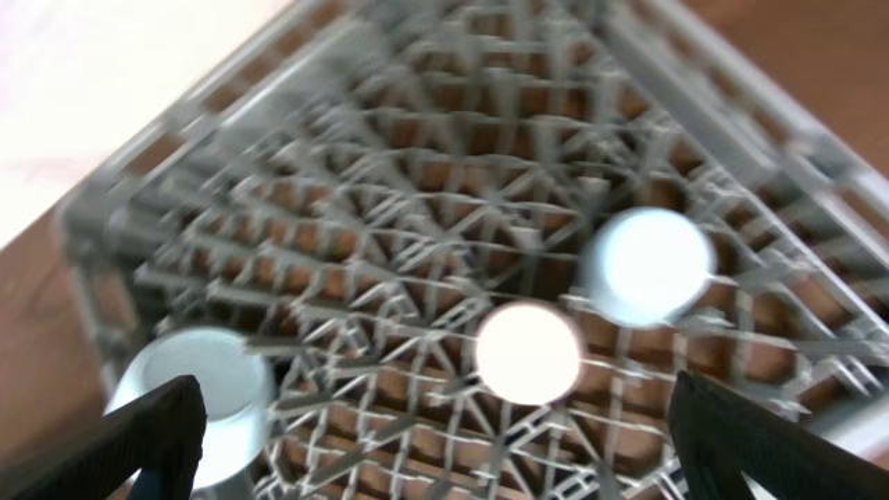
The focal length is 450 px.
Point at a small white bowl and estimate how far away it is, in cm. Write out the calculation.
Pixel: (649, 256)
Edge pixels: (604, 226), (686, 307)
Span in the image = sqrt((686 - 604)^2 + (307 - 226)^2) = 115 px
Real span ≈ 6.3 cm
Distance from the camera = focal length * real span / span in the image = 450 * 6.3 / 115 = 24.7 cm
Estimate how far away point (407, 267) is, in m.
0.39
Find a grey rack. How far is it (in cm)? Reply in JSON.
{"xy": [368, 189], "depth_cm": 40.9}
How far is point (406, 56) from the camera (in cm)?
43.4
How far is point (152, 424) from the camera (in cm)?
7.5
